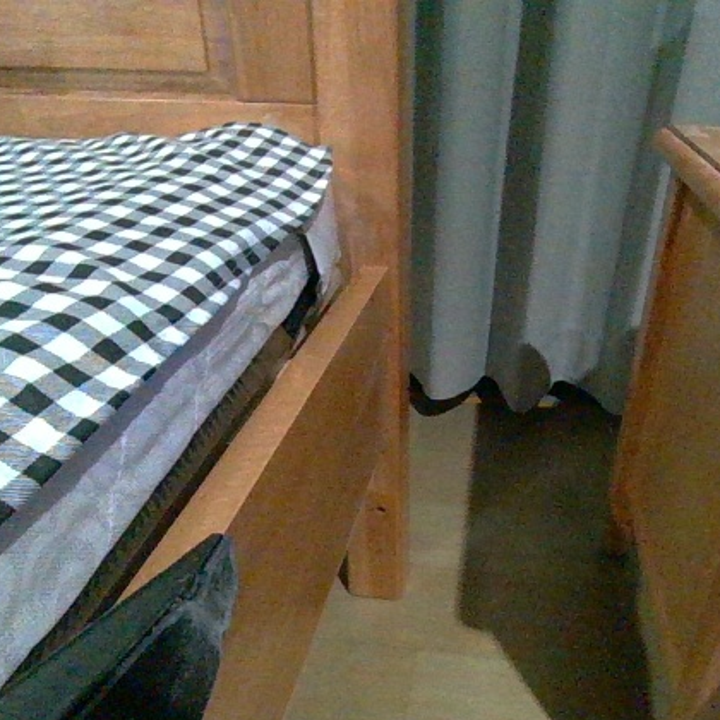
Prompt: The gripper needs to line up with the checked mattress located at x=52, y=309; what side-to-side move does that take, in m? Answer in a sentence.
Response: In the left-right direction, the checked mattress located at x=52, y=309 is displaced from the claw by 0.146m to the left.

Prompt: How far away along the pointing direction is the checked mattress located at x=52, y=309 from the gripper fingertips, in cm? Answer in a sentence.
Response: In the pointing direction, the distance still to close between the jaws and the checked mattress located at x=52, y=309 is 14.9cm.

